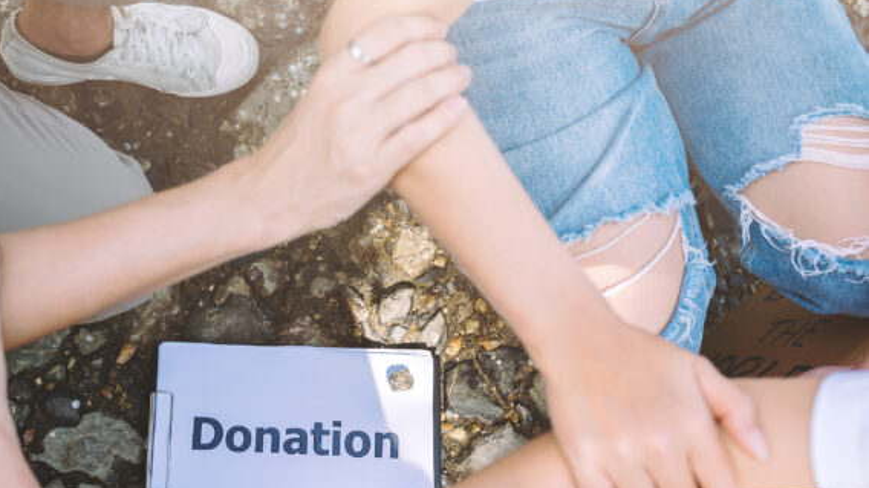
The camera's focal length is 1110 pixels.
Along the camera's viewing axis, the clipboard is 47.1 inches out.
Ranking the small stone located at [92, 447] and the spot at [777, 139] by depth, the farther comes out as the small stone located at [92, 447].
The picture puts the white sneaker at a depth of 49.0 inches.
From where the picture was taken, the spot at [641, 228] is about 39.9 inches away.
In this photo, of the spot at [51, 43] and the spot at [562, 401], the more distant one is the spot at [51, 43].
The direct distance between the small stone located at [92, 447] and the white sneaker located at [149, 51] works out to 17.6 inches.
